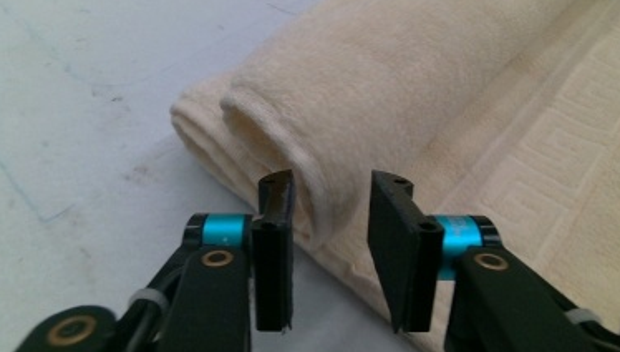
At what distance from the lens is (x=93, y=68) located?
204 millimetres

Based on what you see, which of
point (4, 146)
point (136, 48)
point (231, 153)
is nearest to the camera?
point (231, 153)

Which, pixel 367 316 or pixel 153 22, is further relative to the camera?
pixel 153 22

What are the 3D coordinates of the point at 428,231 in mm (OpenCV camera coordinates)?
(24, 11, 73)

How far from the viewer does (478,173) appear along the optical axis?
0.172m

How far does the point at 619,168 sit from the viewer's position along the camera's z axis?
179 mm

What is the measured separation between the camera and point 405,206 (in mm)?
85

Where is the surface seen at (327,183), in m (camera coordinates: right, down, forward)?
(0.005, 0.002, 0.104)

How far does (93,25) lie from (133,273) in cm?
18.1

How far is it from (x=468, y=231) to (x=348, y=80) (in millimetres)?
65

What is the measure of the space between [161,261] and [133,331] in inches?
3.34

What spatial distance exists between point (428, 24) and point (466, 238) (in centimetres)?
11.7

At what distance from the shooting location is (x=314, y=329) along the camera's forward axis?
12.6 centimetres

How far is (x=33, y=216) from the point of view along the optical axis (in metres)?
0.146

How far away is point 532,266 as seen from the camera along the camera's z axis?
0.145 m

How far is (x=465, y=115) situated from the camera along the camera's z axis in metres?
0.196

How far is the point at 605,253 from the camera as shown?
0.496ft

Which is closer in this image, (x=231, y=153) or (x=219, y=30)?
(x=231, y=153)

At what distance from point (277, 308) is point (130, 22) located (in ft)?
0.762

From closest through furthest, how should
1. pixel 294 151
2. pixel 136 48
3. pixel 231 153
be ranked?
pixel 294 151 → pixel 231 153 → pixel 136 48

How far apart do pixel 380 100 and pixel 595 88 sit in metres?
0.171

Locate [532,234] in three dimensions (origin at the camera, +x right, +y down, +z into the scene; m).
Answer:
(0.094, 0.025, 0.154)

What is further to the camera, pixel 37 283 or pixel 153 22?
pixel 153 22
